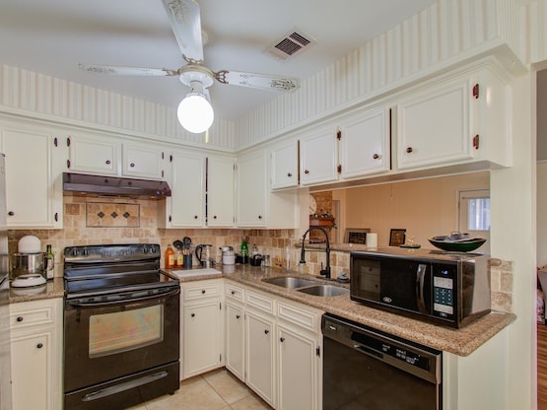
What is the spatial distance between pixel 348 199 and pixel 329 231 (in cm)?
102

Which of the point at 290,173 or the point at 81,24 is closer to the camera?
the point at 81,24

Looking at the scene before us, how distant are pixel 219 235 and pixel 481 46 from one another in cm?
292

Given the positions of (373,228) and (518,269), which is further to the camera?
(373,228)

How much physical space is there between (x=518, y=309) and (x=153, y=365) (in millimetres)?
2502

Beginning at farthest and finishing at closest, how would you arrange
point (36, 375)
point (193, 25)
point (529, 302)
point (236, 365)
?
point (236, 365)
point (36, 375)
point (529, 302)
point (193, 25)

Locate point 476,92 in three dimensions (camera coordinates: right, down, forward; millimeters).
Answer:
(1011, -562, 1476)

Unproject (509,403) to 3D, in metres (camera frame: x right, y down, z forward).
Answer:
(1.29, 1.08, 1.62)

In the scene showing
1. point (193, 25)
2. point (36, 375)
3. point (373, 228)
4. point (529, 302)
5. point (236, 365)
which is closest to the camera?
point (193, 25)

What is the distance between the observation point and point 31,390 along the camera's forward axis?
1.95 metres

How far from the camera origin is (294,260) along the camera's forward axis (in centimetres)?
297

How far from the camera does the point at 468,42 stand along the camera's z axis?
1474 mm

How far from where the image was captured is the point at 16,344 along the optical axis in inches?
75.3

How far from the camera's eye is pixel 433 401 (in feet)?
4.07

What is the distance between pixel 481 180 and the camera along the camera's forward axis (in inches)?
145

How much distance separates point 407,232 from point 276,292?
3.12 m

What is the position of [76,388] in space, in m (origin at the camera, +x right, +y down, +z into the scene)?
(-1.38, 1.29, 2.04)

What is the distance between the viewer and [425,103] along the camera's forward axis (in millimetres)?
1678

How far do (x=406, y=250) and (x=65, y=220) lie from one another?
2.84 metres

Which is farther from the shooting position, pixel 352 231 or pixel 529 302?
pixel 352 231

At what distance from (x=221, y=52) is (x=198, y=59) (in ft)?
1.68

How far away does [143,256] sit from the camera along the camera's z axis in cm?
294

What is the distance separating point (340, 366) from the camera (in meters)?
1.65
